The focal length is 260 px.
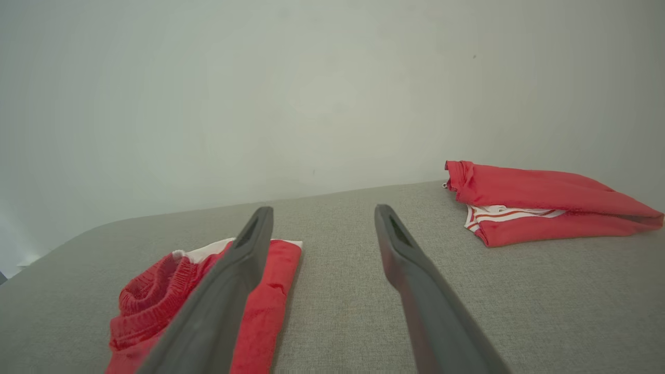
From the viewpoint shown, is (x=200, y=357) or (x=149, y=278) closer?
(x=200, y=357)

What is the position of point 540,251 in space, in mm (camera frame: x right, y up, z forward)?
(223, -47, 267)

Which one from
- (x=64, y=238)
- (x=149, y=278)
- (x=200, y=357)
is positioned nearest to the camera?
(x=200, y=357)

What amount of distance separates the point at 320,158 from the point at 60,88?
722 mm

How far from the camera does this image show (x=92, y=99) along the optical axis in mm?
642

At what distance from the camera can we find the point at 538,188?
0.335m

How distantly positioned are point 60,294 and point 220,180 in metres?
0.423

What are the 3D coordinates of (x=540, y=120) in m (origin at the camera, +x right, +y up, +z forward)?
(0.470, 0.198, 0.560)

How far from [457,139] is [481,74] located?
0.141m

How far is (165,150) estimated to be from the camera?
68.1 cm

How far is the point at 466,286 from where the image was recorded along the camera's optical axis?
24.4cm

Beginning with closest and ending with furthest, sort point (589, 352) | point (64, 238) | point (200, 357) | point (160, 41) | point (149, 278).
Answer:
point (200, 357) → point (589, 352) → point (149, 278) → point (160, 41) → point (64, 238)

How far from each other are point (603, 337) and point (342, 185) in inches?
21.62

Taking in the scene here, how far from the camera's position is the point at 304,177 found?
677mm

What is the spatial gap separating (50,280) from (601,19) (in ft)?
3.584

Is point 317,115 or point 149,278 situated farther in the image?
point 317,115

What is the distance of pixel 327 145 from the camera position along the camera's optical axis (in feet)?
2.081

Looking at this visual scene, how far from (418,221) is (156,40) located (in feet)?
2.293

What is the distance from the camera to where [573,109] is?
0.541 m

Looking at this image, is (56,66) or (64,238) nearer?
(56,66)

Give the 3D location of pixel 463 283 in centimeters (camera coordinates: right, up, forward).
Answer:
(12.8, -7.4, 24.7)

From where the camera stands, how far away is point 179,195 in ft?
2.413

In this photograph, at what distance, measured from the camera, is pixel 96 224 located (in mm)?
808
